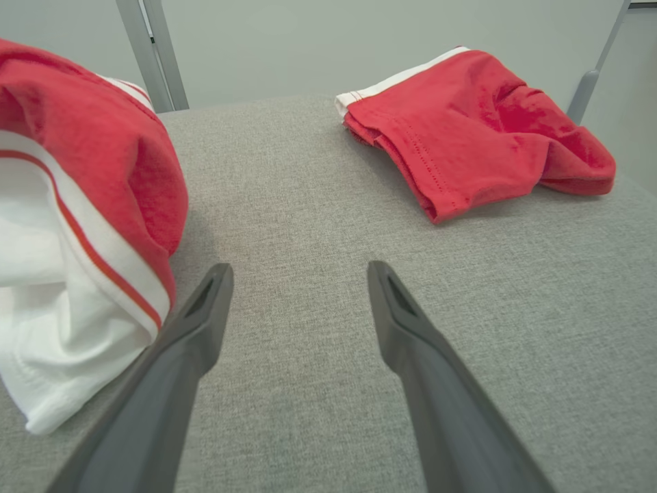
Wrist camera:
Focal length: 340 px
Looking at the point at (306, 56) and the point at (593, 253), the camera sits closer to the point at (593, 253).
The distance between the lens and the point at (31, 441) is 12.6 cm.
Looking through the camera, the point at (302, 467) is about 13.1 cm away.
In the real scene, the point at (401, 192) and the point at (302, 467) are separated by 17.8 cm, point to point.
